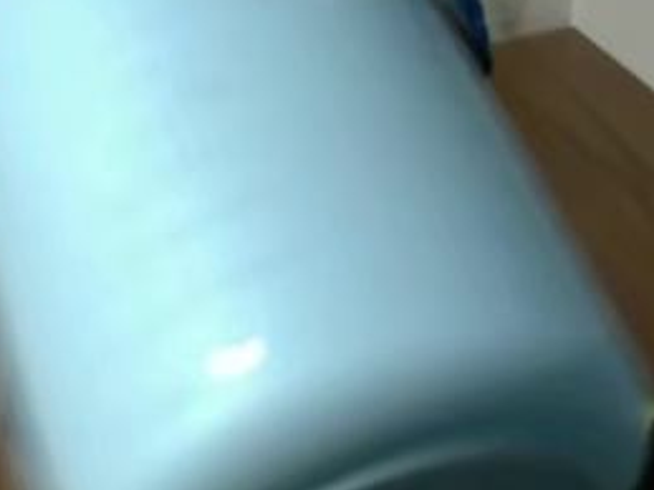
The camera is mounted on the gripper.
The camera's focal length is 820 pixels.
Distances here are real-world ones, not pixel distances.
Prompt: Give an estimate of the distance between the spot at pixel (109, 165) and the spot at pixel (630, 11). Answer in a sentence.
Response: Going straight from the spot at pixel (109, 165) to the spot at pixel (630, 11) covers 93.5 cm.

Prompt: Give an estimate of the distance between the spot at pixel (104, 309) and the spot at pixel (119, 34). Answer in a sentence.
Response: Going straight from the spot at pixel (104, 309) to the spot at pixel (119, 34) covers 2.7 cm.

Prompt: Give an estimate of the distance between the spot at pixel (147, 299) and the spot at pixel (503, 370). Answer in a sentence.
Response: Going straight from the spot at pixel (147, 299) to the spot at pixel (503, 370) covers 2.9 cm.

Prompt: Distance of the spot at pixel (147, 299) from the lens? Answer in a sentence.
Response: From the viewpoint of this photo, the spot at pixel (147, 299) is 6.7 cm away.

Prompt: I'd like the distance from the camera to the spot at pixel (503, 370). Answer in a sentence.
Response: From the look of it, the spot at pixel (503, 370) is 6.6 cm from the camera.

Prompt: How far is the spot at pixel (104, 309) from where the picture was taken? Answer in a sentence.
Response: In camera coordinates, the spot at pixel (104, 309) has a depth of 6.8 cm.

